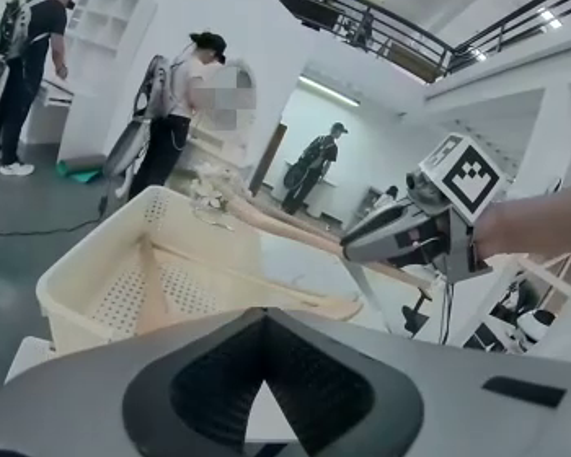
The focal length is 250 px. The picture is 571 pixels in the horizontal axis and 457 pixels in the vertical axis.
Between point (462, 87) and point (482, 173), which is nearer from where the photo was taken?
point (482, 173)

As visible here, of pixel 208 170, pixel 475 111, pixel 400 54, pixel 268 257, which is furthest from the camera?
pixel 400 54

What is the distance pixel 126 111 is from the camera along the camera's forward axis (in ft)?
6.83

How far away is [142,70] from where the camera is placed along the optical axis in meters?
1.93

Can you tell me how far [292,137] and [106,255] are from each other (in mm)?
4417

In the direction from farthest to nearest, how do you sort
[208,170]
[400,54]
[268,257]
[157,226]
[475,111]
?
[400,54] → [475,111] → [268,257] → [208,170] → [157,226]

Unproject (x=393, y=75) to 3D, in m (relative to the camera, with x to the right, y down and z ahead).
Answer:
(1.705, -2.239, 3.171)

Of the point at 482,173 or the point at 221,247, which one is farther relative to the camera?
the point at 221,247

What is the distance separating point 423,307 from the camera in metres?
2.14

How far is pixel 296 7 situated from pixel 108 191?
3912 millimetres

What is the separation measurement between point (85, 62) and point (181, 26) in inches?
45.32

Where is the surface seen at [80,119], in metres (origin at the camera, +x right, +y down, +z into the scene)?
(-1.935, -0.970, 1.725)

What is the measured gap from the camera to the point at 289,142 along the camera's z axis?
4.41m

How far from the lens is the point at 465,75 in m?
2.23

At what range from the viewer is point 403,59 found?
124.01 inches

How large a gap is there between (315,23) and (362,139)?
2.24 m

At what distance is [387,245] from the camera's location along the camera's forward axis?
27.8cm

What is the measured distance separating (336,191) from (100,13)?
179.72 inches

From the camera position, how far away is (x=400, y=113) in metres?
4.08

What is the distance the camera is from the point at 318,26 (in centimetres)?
315.0

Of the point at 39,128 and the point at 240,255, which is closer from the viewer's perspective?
the point at 240,255

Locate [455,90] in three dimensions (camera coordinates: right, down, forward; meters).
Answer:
(2.213, -1.643, 2.524)
